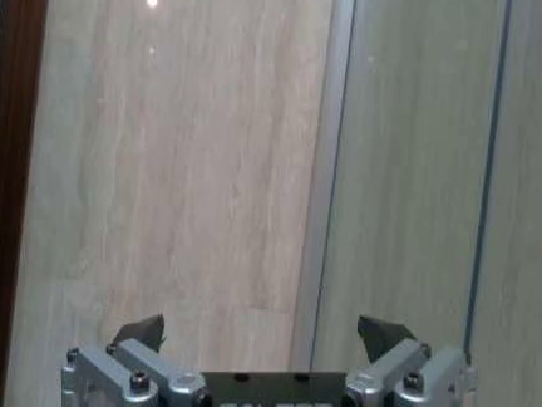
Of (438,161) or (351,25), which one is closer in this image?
(438,161)

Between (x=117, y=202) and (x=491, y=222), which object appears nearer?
(x=491, y=222)

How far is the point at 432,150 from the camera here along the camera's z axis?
53.9 centimetres

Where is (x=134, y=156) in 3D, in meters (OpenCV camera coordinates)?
(-0.243, -0.063, 0.704)

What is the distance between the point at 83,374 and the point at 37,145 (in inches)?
24.25

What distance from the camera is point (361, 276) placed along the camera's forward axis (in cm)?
64.7

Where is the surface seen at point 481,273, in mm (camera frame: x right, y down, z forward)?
(223, 55, 450)

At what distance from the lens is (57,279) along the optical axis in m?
0.674

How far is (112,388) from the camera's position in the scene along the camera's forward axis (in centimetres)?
13.8

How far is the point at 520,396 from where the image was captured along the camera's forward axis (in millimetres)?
413

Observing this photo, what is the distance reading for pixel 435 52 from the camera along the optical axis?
55.7 cm

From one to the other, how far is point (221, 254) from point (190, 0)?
0.353 meters

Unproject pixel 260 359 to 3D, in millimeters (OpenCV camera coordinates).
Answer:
(-22, 222, 774)

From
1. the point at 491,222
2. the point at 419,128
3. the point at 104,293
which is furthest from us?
the point at 104,293

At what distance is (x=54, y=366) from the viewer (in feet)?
2.230

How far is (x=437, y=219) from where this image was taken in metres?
0.518

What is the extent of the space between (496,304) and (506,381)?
5.6 cm

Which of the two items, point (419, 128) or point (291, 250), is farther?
point (291, 250)

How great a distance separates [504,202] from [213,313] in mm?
492

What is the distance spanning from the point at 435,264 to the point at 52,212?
0.600 metres

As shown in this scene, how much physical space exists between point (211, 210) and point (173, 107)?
15.6 centimetres

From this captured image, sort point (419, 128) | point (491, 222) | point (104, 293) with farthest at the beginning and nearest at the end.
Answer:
point (104, 293), point (419, 128), point (491, 222)

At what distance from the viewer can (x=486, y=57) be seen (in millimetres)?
478
